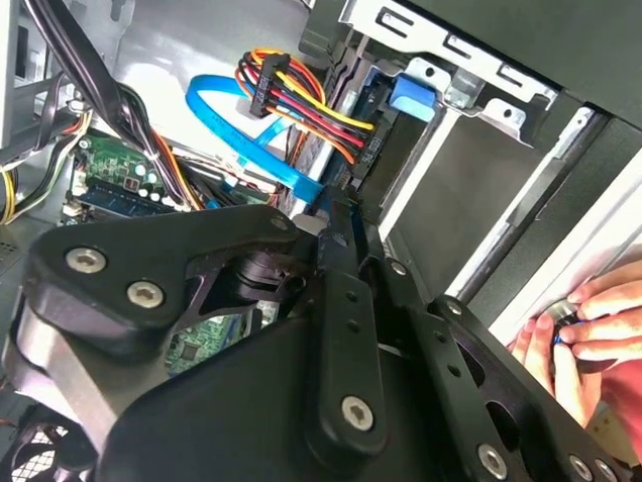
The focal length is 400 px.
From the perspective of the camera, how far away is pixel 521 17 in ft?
0.410

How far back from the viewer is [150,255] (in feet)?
0.251

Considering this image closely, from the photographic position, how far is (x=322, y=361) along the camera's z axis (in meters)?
0.070

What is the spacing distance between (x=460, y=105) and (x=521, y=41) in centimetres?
3.1

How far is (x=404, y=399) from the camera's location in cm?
7.9

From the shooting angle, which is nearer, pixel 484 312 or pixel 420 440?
pixel 420 440

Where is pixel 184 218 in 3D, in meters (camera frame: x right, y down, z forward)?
(-0.031, -0.005, 0.092)

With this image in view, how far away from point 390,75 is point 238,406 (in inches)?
5.06

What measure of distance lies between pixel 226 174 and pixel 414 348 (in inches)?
8.08

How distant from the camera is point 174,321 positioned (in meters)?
0.068

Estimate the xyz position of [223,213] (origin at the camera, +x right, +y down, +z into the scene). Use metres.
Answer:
(-0.025, -0.007, 0.101)

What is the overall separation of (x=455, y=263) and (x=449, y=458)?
169 millimetres

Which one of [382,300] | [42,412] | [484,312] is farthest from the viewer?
[42,412]

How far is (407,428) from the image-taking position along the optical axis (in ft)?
0.238

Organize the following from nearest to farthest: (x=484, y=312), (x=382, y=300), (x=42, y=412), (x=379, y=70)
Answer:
(x=382, y=300) < (x=379, y=70) < (x=484, y=312) < (x=42, y=412)

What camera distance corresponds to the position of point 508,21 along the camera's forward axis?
12.5 cm

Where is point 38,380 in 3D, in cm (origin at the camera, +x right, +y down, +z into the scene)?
(-5.2, 2.6, 7.2)

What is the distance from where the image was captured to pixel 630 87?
0.137 m

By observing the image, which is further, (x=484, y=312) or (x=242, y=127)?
(x=242, y=127)

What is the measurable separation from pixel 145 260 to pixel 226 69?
9.88 inches

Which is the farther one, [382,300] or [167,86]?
[167,86]

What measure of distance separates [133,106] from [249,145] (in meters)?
0.118

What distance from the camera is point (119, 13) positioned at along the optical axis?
0.707 feet
